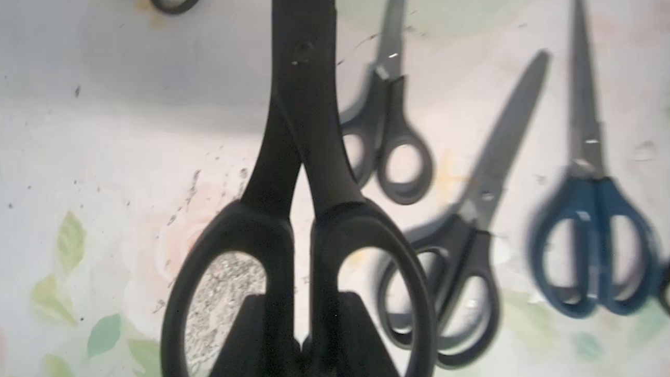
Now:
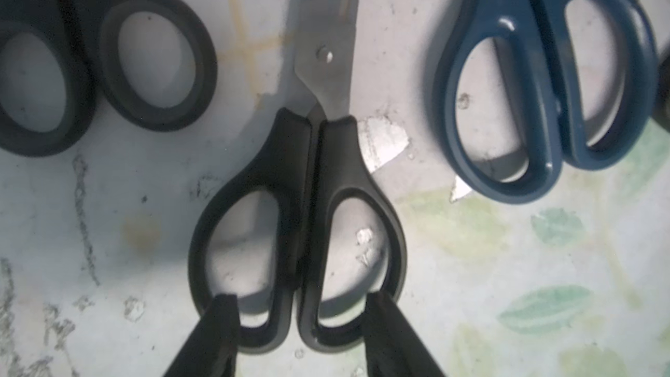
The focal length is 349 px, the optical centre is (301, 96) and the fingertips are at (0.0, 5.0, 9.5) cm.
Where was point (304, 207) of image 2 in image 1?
[451, 271]
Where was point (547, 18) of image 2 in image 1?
[603, 220]
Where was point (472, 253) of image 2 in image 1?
[532, 343]
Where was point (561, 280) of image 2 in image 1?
out of view
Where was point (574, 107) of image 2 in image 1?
[610, 274]
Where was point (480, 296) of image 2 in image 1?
[531, 375]
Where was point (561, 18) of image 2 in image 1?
[610, 223]
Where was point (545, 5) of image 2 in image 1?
[603, 213]
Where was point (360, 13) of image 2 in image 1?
[508, 182]
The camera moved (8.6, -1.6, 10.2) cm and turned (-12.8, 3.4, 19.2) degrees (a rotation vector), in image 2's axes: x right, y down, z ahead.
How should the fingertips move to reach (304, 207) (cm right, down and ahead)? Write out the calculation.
Match in image 1: (451, 271)
Lens distortion: small
Without the rotation = (451, 271) rotated by (12.8, -3.4, -19.2) degrees = (451, 131)
Shift in x = 451 - 304 = 147 px
Pixels from centre = 451 - 301 = 150 px
Depth = (focal length * move right - pixels from centre * move ahead) / shift = (349 * 8.6 - 150 * 10.2) / 147 = (3001.4 - 1530) / 147 = 1471.4 / 147 = 10.0 cm
Right of the camera: about 0.1 cm
Down from the camera: about 3.0 cm
From the fingertips = (right, down, depth) - fingertips = (0.1, 3.0, 10.0) - (0.0, 5.0, 9.5) = (0.1, -2.0, 0.5) cm
Is that point where the fingertips would close? maybe
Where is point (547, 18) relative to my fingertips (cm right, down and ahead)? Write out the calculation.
Match in image 1: (603, 220)
Lens distortion: small, but non-square pixels can throw off triangulation
Depth by eye: about 9.7 cm
Right of the camera = (x - centre x) * depth / focal length = (547 - 301) * 9.7 / 349 = 6.8 cm
Down from the camera = (y - centre y) * depth / focal length = (18 - 96) * 9.7 / 349 = -2.2 cm
From the fingertips = (right, down, depth) - fingertips = (6.8, -2.2, 9.7) - (0.0, 5.0, 9.5) = (6.8, -7.2, 0.2) cm
Is that point where the fingertips would close? no
